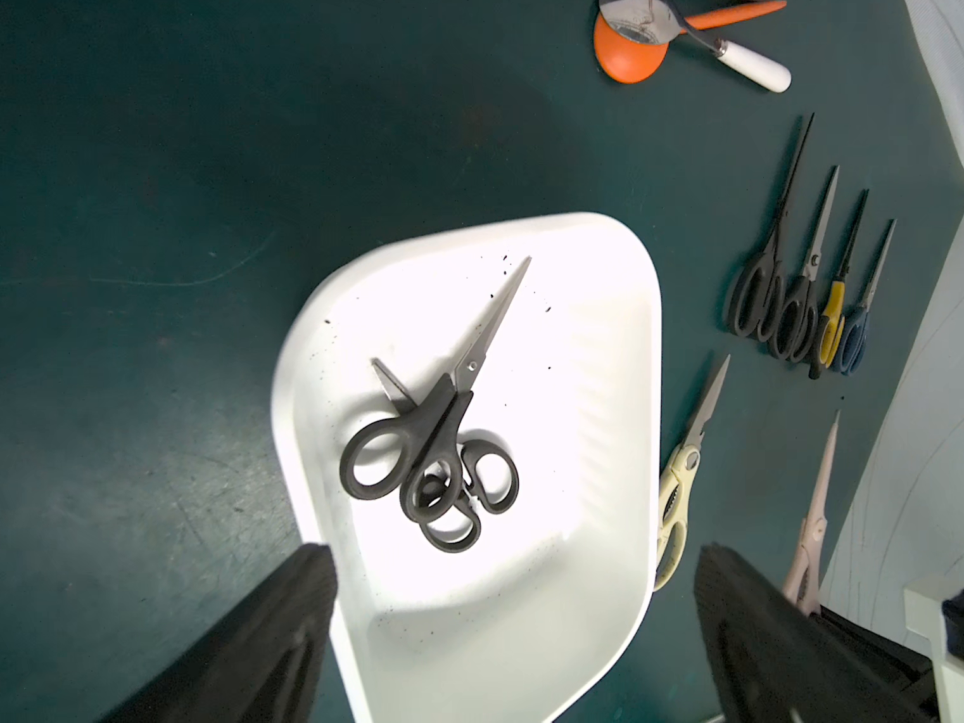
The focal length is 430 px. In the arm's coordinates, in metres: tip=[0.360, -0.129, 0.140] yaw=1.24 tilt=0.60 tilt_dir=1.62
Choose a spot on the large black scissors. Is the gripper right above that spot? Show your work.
Large black scissors: pixel (428, 471)
Going straight down, the gripper lands at: (375, 388)
Offset right in the image ~ 0.022 m
Offset up in the image ~ -0.046 m
Image right, in the arm's axes = (cos(yaw), sin(yaw)) = (cos(1.24), sin(1.24)) = (0.325, 0.946)
Image up, in the arm's axes = (-sin(yaw), cos(yaw)) = (-0.946, 0.325)
Move = offset right * image right + offset up * image up = 0.022 * (0.325, 0.946) + (-0.046) * (-0.946, 0.325) = (0.051, 0.006) m
New position = tip + move = (0.360, -0.129) + (0.051, 0.006) = (0.411, -0.123) m
Distance to move = sqrt(0.051**2 + 0.006**2) = 0.051 m
Lined up (within 0.02 m)? 0.051 >= 0.02, so no
